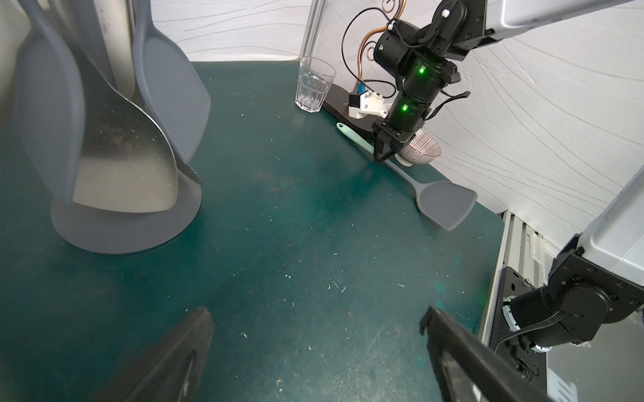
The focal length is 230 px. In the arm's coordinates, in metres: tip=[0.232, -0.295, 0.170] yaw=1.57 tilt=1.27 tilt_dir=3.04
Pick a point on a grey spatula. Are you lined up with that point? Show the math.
Grey spatula: at (446, 201)
Where the gripper would land if it went straight down: (261, 381)
Gap right in the image ≈ 0.303 m
Gap up in the image ≈ 0.266 m
Image right, in the arm's axes = (cos(yaw), sin(yaw)) = (cos(1.57), sin(1.57)) = (0.001, 1.000)
Image up, in the arm's axes = (-sin(yaw), cos(yaw)) = (-1.000, 0.001)
Move = gap right * image right + gap up * image up = 0.303 * (0.001, 1.000) + 0.266 * (-1.000, 0.001) = (-0.266, 0.303) m
New position = tip + move = (0.232, -0.295) + (-0.266, 0.303) = (-0.034, 0.008) m
Length of the move = sqrt((-0.266)^2 + 0.303^2) = 0.403 m
Lined up (within 0.02 m)? 0.403 >= 0.02, so no
